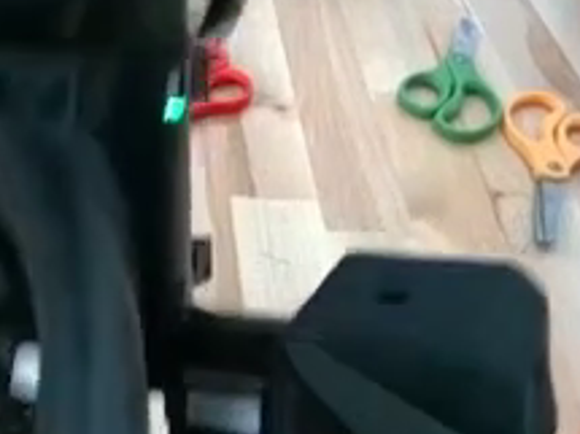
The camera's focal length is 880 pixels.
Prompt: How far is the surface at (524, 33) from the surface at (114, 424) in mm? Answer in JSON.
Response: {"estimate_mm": 547}

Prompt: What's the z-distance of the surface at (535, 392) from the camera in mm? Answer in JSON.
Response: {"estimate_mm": 133}

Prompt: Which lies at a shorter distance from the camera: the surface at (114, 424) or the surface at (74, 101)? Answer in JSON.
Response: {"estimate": "surface at (114, 424)"}

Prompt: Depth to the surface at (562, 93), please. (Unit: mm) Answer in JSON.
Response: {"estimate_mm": 544}

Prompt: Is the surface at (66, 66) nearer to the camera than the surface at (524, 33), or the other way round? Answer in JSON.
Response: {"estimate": "surface at (66, 66)"}

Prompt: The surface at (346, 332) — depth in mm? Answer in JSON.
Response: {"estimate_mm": 141}

